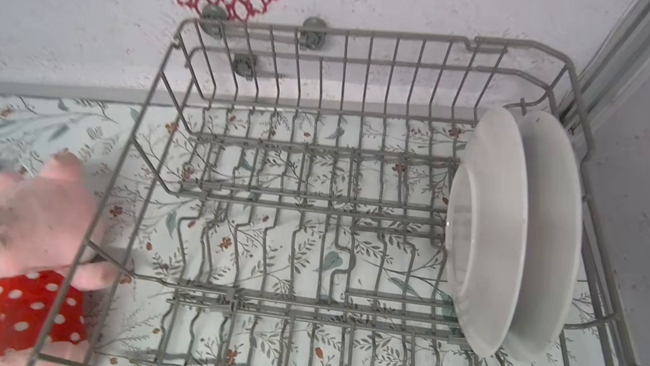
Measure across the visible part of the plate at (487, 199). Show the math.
Real size ≈ 16.0 cm
Edges: (480, 355), (491, 110)
Size in pixels = √((491 - 480)² + (355 - 110)²) = 245 px
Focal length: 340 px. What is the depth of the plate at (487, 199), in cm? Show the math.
Distance from the camera = focal length · real size / size in pixels = 340 · 16.0 / 245 = 22.2 cm
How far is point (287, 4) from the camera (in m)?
0.399
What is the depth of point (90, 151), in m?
0.443
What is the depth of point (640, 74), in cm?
38.0
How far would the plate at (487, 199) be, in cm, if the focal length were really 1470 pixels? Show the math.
Distance from the camera = focal length · real size / size in pixels = 1470 · 16.0 / 245 = 96.0 cm
